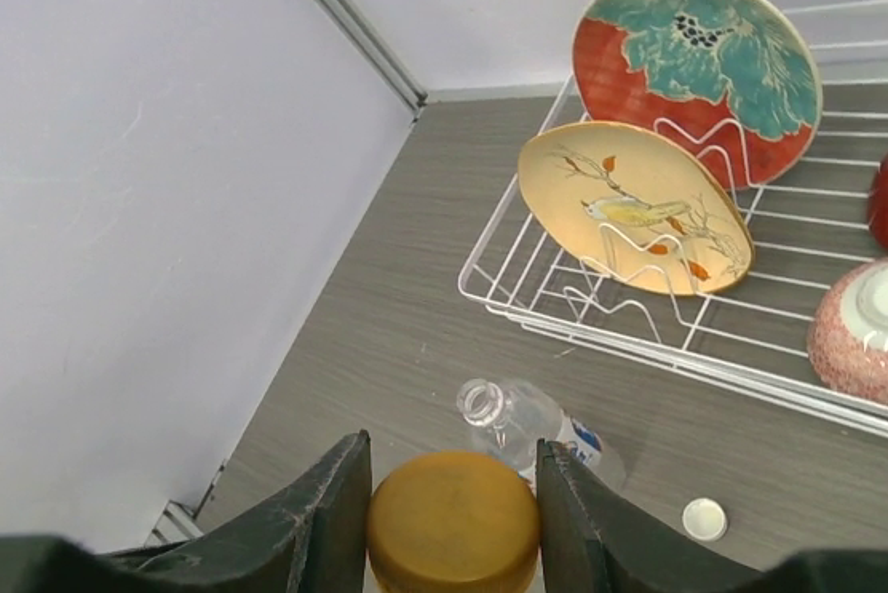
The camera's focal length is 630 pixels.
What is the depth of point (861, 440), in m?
0.449
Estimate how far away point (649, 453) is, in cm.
53.3
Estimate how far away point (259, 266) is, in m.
0.898
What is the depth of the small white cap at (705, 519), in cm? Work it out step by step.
True span: about 3.1 cm
Endpoints: (682, 519), (725, 519)
Span in the image = 725 - 682 = 43 px
Distance from the camera = focal length * true span / span in the image = 630 * 3.1 / 43 = 45.4 cm
